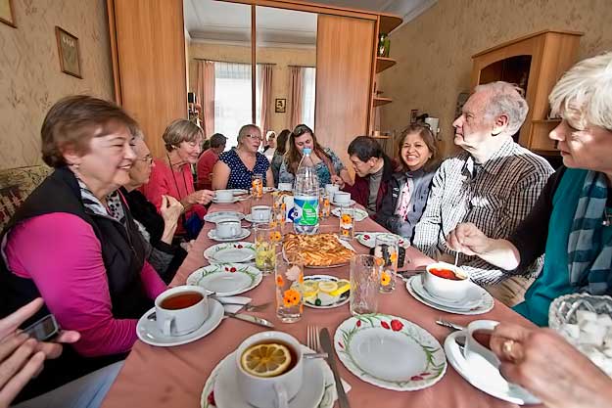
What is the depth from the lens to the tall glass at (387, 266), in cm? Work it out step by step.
Edge pixels: (386, 233), (384, 292)
True span across the view ≈ 17.7 cm
Apparent span = √((386 - 384)² + (292 - 233)²) = 59 px
Focal length ≈ 300 px
Depth = focal length × true span / apparent span = 300 × 17.7 / 59 = 90.0 cm
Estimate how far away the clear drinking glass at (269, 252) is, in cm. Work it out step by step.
Edge pixels: (268, 224), (267, 274)
True span across the view ≈ 16.2 cm
Apparent span = √((268 - 267)² + (274 - 224)²) = 50 px
Depth = focal length × true span / apparent span = 300 × 16.2 / 50 = 97.2 cm
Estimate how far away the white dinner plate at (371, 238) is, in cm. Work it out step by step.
Edge pixels: (355, 239), (408, 240)
True span across the view ≈ 22.2 cm
Apparent span = √((408 - 355)² + (240 - 239)²) = 53 px
Depth = focal length × true span / apparent span = 300 × 22.2 / 53 = 125.7 cm
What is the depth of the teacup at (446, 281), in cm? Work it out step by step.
Edge pixels: (422, 281), (470, 281)
True span across the view ≈ 12.5 cm
Apparent span = 470 - 422 = 48 px
Depth = focal length × true span / apparent span = 300 × 12.5 / 48 = 78.1 cm
